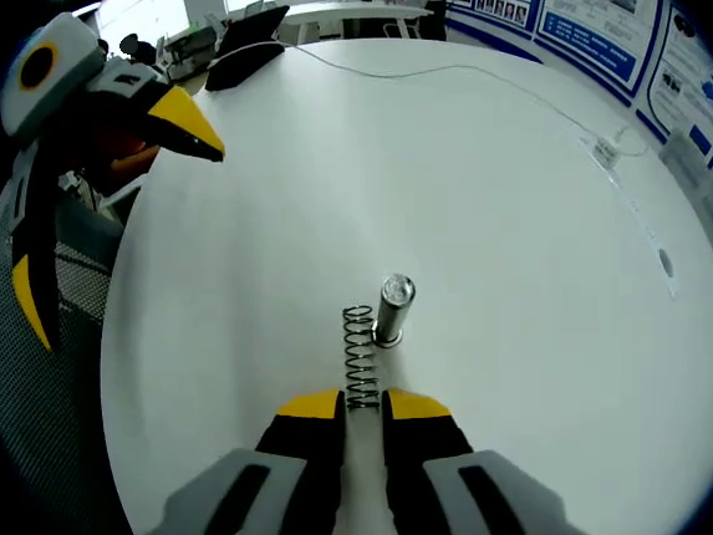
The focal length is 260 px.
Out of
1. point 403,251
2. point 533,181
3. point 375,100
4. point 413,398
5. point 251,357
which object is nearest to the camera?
point 413,398

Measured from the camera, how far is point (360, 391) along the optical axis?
12.0cm

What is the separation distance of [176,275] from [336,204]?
128 millimetres

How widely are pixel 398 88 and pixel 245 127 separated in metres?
0.194

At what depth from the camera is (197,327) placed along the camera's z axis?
0.138 meters

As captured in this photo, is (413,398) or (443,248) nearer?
(413,398)

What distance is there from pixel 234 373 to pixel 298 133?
214mm

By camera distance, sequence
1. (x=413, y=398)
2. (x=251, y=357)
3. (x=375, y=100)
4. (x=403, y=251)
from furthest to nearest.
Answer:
(x=375, y=100) → (x=403, y=251) → (x=251, y=357) → (x=413, y=398)

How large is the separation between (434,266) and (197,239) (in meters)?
0.169

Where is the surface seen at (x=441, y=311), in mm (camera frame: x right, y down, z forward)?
(47, 25, 139)

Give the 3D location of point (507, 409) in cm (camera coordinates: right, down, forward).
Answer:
(8.1, 7.7, 10.9)

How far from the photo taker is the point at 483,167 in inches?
7.78

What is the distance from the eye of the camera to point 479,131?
0.227 m

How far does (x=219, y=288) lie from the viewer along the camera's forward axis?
150 millimetres

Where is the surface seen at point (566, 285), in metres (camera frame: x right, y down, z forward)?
(0.149, 0.013, 0.142)

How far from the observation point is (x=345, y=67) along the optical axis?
1.071 feet

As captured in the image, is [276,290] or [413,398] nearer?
[413,398]

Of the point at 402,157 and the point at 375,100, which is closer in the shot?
the point at 402,157

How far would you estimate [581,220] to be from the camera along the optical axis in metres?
0.170

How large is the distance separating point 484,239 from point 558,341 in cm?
8.5

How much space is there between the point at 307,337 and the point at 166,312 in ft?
0.342

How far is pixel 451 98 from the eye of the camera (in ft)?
0.870

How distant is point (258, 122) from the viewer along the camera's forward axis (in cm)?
24.7
